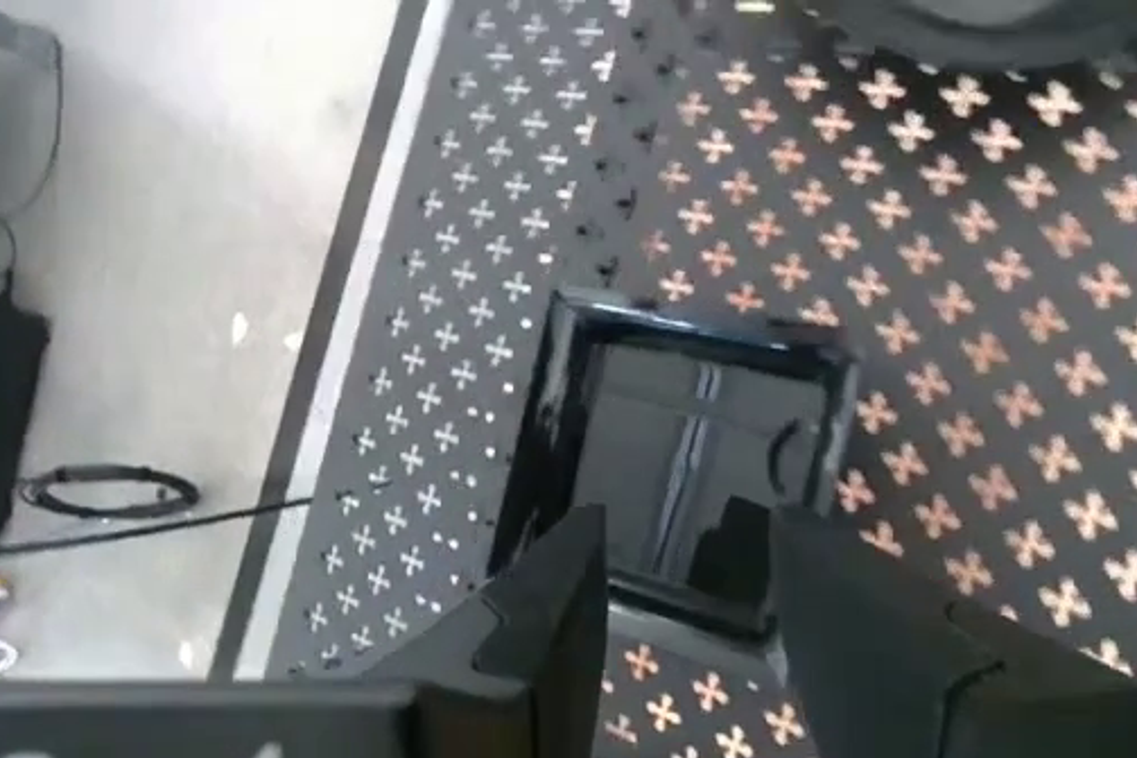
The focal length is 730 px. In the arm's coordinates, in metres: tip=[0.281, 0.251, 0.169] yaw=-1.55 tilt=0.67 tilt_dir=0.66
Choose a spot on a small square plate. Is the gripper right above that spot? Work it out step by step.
Small square plate: pixel (677, 462)
Where the gripper would land: (755, 541)
Offset right in the image ≈ -0.015 m
Offset up in the image ≈ 0.015 m
Image right, in the arm's axes = (cos(yaw), sin(yaw)) = (cos(-1.55), sin(-1.55)) = (0.021, -1.000)
Image up, in the arm's axes = (-sin(yaw), cos(yaw)) = (1.000, 0.021)
Move = offset right × image right + offset up × image up = -0.015 × (0.021, -1.000) + 0.015 × (1.000, 0.021) = (0.015, 0.015) m
Target = tip + move = (0.281, 0.251) + (0.015, 0.015) = (0.296, 0.266) m
Length of the move = √(0.015² + 0.015²) = 0.021 m
Lined up (within 0.02 m)? 0.021 ≥ 0.02, so no
